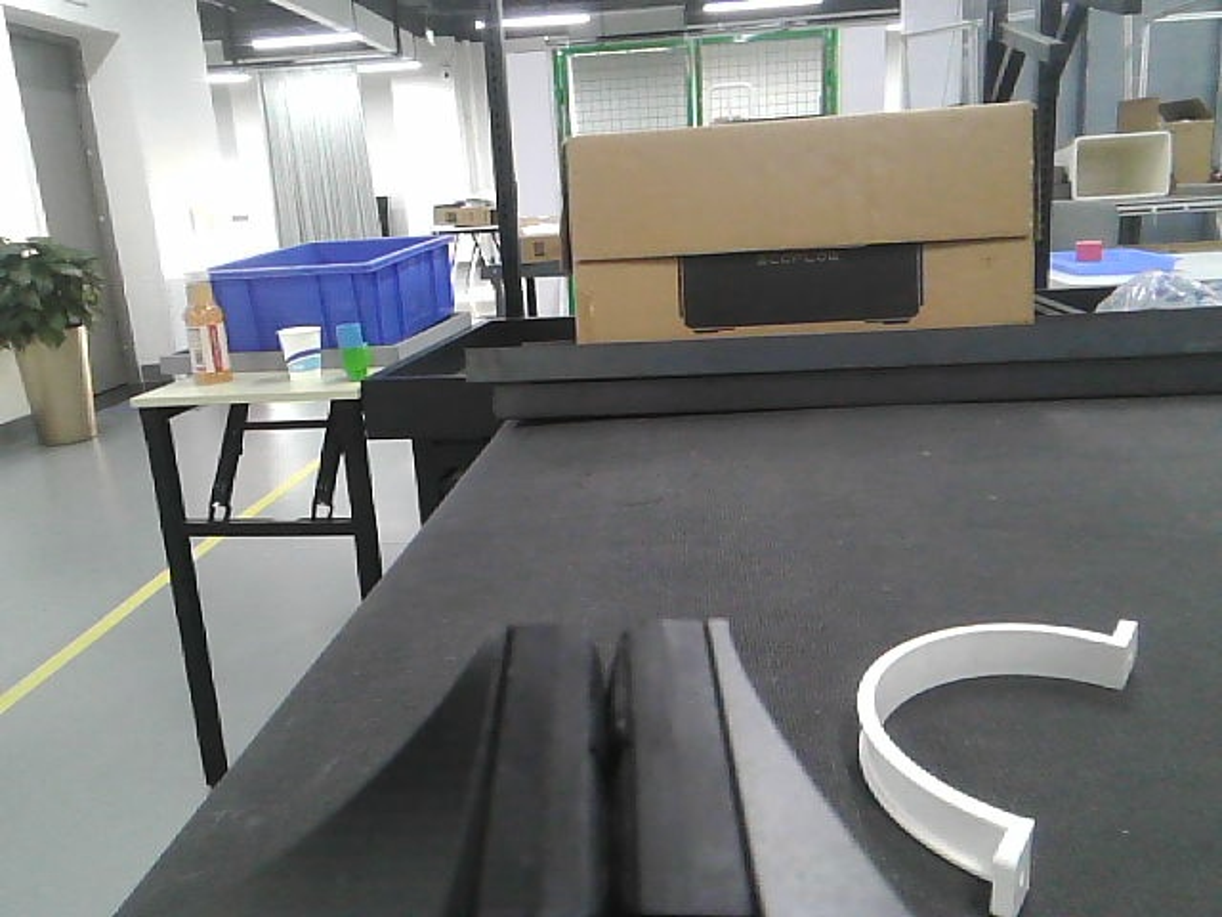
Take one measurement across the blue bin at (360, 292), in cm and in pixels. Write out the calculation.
True size ≈ 47.0 cm
Edges: (218, 299), (450, 288)
Size in the image = √((450 - 218)² + (299 - 288)²) = 232 px
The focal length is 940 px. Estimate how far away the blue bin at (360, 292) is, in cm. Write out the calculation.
Depth = focal length × true size / size in the image = 940 × 47.0 / 232 = 190.4 cm
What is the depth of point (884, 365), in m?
0.99
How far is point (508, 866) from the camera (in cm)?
7.2
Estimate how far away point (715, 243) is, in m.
1.06
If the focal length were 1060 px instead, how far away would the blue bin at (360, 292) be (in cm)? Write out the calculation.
Depth = focal length × true size / size in the image = 1060 × 47.0 / 232 = 214.7 cm
